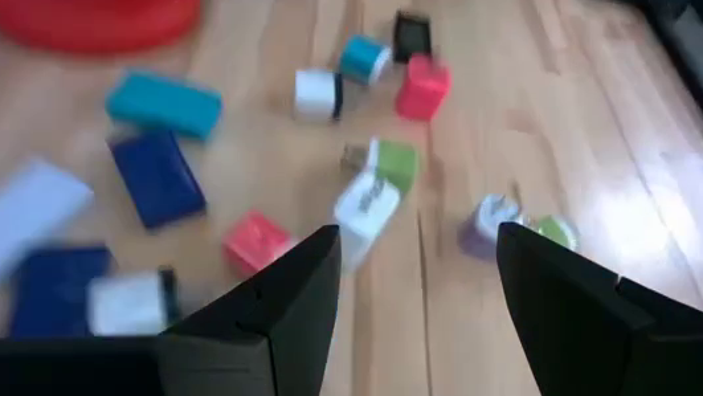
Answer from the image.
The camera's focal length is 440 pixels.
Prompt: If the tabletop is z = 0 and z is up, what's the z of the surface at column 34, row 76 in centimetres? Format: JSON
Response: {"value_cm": 0.0}

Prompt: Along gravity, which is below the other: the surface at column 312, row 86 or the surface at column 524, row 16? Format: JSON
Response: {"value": "surface at column 524, row 16"}

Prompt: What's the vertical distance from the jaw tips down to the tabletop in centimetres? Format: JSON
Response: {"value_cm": 15.4}

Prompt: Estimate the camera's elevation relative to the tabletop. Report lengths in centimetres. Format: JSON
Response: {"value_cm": 24.7}

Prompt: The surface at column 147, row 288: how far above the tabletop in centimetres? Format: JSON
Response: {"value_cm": 2.9}

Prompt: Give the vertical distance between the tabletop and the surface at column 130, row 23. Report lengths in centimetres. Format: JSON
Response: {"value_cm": 2.3}

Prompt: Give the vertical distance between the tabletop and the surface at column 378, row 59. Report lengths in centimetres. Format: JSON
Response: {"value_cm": 2.9}

